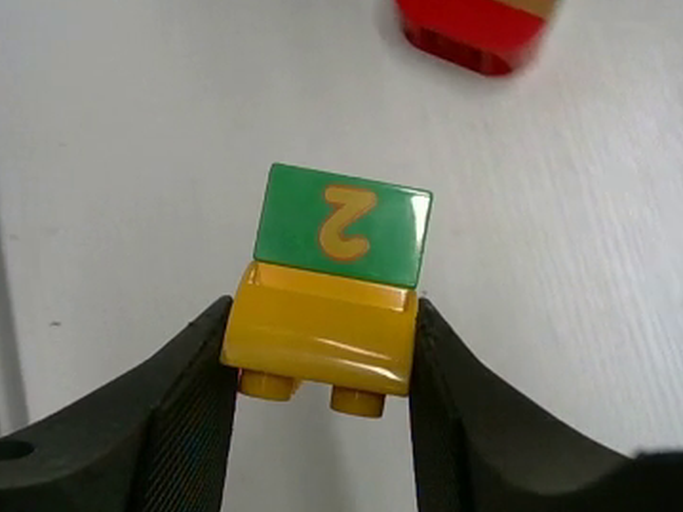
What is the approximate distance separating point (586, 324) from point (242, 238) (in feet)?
0.478

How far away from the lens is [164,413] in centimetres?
9.0

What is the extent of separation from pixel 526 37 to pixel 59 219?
21.5 cm

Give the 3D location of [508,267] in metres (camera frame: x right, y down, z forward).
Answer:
(0.067, 0.005, 0.300)

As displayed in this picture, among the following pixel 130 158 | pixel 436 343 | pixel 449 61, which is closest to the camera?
pixel 436 343

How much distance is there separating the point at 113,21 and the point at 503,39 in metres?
0.178

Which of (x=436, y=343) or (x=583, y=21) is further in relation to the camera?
(x=583, y=21)

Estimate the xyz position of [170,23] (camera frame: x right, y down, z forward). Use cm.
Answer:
(-7.7, -10.5, 33.3)

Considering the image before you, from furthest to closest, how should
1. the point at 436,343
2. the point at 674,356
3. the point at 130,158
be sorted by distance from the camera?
the point at 130,158 > the point at 674,356 > the point at 436,343

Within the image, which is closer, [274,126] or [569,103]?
[569,103]

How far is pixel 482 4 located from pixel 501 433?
9.01 inches

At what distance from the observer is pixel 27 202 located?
33.9cm

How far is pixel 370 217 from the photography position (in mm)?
142

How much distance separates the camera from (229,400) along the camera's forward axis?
130 mm

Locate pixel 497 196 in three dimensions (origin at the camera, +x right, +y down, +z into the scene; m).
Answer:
(0.064, -0.024, 0.303)

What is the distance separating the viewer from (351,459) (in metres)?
0.305

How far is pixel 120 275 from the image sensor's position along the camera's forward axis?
0.328 metres

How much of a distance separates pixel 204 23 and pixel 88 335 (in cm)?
14.7

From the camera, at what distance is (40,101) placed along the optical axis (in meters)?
0.342

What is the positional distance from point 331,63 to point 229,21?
0.051 m

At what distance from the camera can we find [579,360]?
292mm

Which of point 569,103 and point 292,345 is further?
point 569,103

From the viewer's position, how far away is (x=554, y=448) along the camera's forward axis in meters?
0.078
